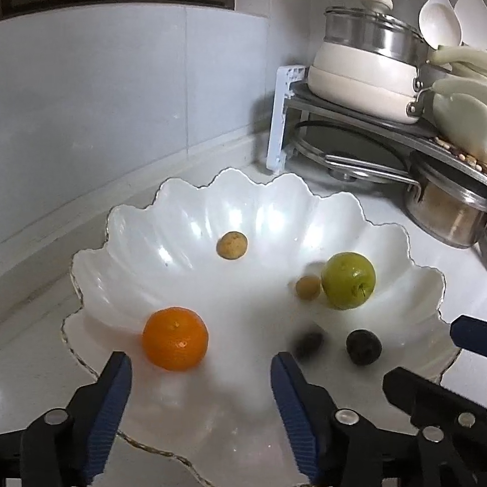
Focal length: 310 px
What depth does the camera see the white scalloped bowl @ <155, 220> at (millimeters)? 262
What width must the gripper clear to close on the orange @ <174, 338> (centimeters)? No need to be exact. 5
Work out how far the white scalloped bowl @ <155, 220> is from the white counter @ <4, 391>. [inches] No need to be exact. 8
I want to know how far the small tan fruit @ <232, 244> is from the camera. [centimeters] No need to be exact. 28
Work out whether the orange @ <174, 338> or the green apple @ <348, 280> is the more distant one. green apple
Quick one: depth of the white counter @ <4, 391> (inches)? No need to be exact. 8
